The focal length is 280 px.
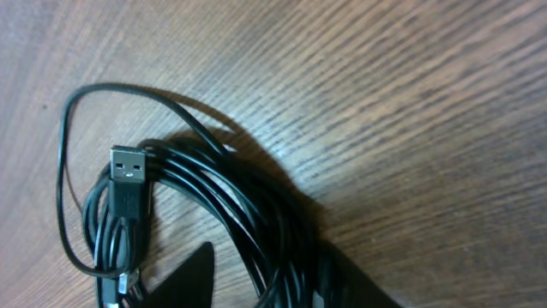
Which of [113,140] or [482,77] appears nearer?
[482,77]

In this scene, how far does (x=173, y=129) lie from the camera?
0.411 ft

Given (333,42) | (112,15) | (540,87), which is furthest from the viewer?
(112,15)

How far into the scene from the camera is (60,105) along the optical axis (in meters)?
0.17

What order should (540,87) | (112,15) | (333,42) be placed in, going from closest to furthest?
1. (540,87)
2. (333,42)
3. (112,15)

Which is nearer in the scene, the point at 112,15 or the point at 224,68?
the point at 224,68

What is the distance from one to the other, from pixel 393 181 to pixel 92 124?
16.0cm

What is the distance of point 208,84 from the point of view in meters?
0.11

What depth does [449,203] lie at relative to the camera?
77 millimetres

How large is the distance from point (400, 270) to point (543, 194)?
0.04 m

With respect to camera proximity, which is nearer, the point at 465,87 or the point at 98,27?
the point at 465,87

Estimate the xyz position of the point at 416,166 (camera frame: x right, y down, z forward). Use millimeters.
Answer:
(41, 4, 80)

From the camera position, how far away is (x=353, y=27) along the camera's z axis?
0.08 m

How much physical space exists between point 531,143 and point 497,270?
0.03 m

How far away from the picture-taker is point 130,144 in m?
0.14

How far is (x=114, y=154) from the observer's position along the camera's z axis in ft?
0.39

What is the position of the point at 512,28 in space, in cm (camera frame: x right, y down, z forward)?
(5.6, -2.9, 6.5)

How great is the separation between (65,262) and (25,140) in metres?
0.10

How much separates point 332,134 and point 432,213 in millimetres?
37

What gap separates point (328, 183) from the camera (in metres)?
0.09

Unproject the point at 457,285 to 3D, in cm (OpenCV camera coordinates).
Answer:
(5.3, 3.8, 7.9)

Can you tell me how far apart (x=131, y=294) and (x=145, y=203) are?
6.3cm

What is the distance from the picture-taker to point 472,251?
0.250ft
